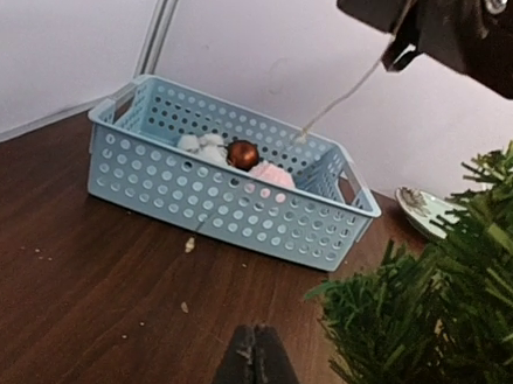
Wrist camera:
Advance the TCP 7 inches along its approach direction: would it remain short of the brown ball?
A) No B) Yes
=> B
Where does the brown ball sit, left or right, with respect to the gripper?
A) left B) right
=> A
